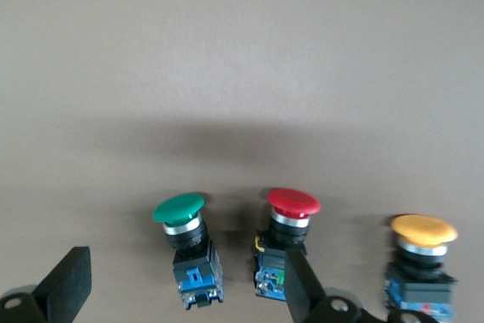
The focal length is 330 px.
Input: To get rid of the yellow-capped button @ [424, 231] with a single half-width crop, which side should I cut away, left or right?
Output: Right.
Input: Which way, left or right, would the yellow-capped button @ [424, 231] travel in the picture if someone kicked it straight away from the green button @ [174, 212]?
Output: Right.
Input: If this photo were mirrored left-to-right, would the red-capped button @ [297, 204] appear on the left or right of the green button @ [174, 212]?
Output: Left.
